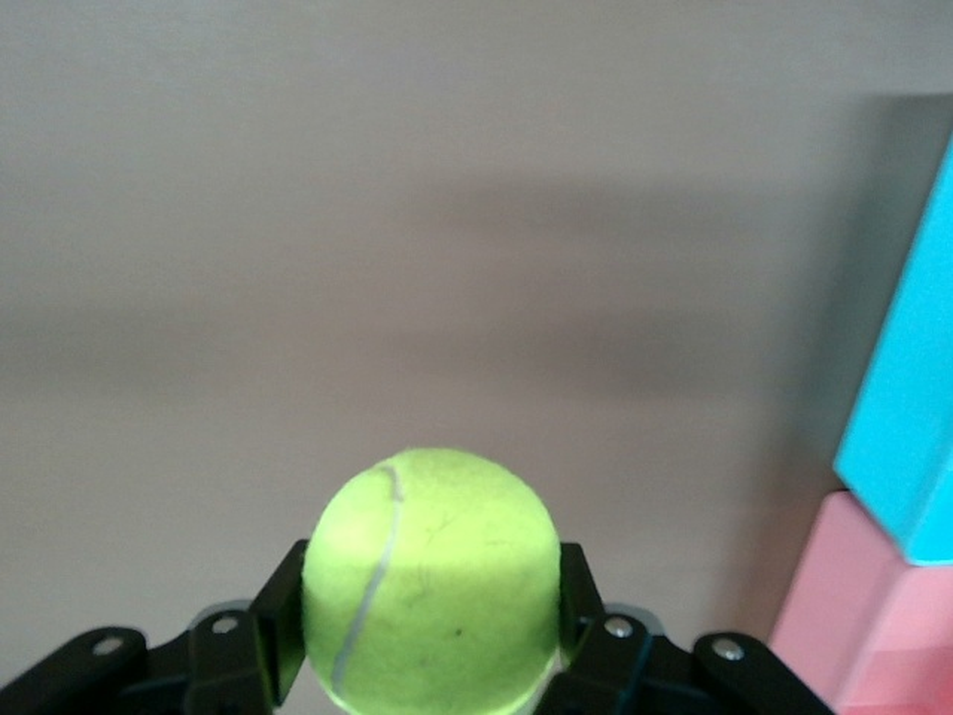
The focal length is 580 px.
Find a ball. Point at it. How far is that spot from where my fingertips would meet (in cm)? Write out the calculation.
Where the fingertips would meet: at (442, 569), depth ≈ 16.4 cm
Ball: at (432, 572), depth ≈ 12.3 cm
Ahead = object depth − fingertip depth = 12.3 − 16.4 = -4.1 cm
Right of the fingertips ≈ 0.1 cm
Down from the fingertips ≈ -1.4 cm
Total distance = √(ahead² + right² + down²) = √((-4.1)² + 0.1² + (-1.4)²) = 4.3 cm
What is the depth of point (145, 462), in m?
0.429
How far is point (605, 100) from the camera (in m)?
0.354
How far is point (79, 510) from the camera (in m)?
0.440
